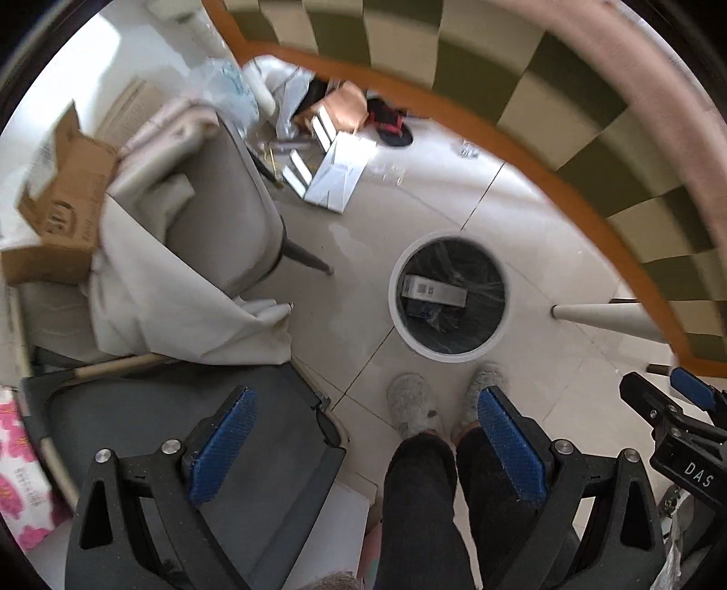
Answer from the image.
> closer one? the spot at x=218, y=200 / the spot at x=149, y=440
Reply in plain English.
Going with the spot at x=149, y=440.
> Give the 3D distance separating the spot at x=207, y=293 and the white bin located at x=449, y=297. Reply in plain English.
50.0 centimetres or so.
